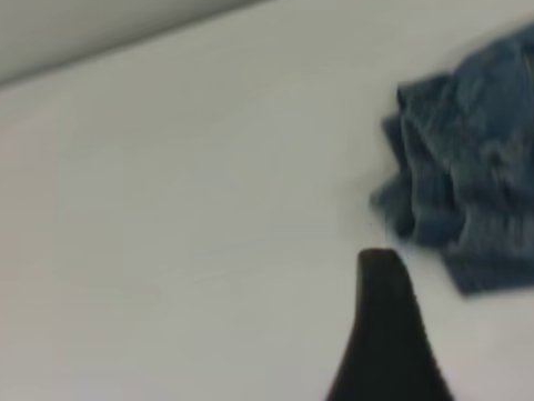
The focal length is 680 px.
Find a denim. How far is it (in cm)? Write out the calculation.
Pixel: (505, 142)
Opposite edges: (495, 41), (495, 289)
Span in pixels = 289 - 41 = 248 px
Physical span ≈ 22.6 cm
Distance from the camera = focal length * physical span / span in pixels = 680 * 22.6 / 248 = 62.0 cm
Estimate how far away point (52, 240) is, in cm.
63.0
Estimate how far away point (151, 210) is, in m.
0.630
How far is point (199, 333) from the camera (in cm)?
57.9
